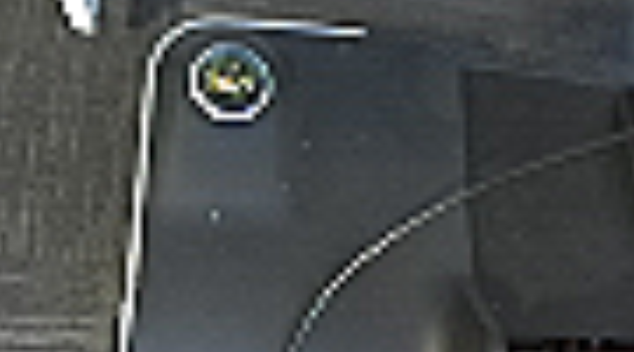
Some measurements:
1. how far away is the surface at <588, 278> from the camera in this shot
~0.472m
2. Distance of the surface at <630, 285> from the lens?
~0.477m
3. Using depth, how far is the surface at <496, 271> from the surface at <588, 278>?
~0.080m
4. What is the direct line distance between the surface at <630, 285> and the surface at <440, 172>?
~0.188m
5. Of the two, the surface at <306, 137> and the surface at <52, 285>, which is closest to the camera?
the surface at <306, 137>
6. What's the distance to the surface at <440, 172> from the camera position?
~0.452m
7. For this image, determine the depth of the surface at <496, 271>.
~0.460m
